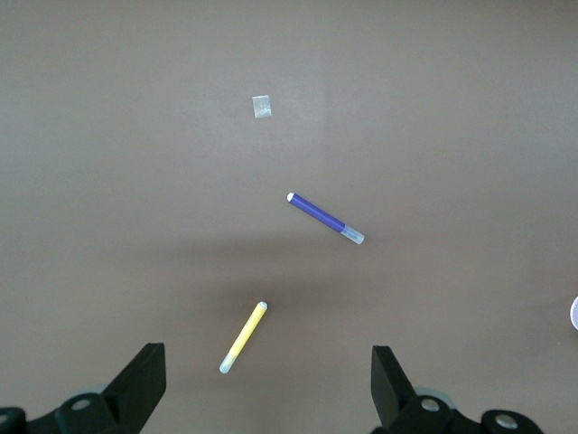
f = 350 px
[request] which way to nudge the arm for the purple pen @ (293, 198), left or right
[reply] right
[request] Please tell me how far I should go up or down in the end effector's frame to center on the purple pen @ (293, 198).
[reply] 6.4 centimetres up
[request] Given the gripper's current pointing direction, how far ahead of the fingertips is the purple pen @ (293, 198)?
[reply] about 36.7 centimetres
